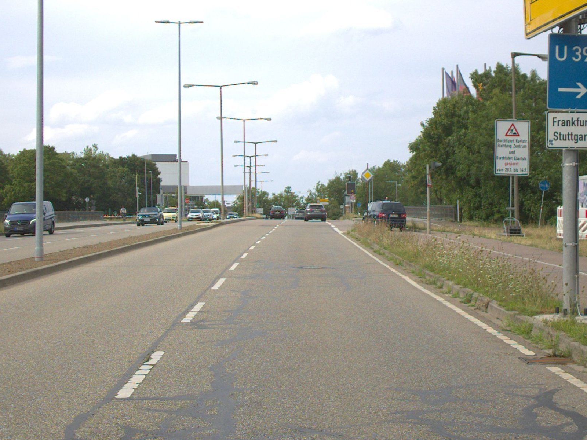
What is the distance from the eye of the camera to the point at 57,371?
35.7ft

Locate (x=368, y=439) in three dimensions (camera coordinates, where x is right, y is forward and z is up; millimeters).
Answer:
(475, 7950, -1375)

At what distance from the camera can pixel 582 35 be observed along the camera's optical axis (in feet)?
48.4

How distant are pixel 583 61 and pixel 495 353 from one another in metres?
4.11

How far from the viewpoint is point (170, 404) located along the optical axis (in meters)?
9.16

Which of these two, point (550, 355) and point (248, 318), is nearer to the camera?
point (550, 355)

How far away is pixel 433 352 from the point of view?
1244cm

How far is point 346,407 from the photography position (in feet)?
30.0

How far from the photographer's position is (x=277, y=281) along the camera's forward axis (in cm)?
2310

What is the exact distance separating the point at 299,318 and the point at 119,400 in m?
6.54

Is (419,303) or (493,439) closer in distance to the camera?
(493,439)

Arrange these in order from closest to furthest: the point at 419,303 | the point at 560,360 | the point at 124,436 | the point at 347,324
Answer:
the point at 124,436 → the point at 560,360 → the point at 347,324 → the point at 419,303

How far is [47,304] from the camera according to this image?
694 inches

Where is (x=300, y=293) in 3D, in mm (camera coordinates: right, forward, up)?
(112, 20075, -1163)

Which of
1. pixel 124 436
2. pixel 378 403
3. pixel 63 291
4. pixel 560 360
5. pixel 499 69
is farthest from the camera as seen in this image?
pixel 499 69

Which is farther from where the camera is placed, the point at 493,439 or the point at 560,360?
the point at 560,360

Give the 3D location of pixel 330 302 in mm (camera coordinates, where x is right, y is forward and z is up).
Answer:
(538, 18362, -1193)

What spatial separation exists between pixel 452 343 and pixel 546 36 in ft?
13.7

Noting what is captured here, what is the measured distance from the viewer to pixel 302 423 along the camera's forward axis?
848 centimetres

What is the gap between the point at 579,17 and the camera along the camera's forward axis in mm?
14350

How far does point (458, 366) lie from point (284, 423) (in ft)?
10.9

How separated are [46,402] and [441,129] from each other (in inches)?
2824

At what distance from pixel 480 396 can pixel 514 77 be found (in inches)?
2753
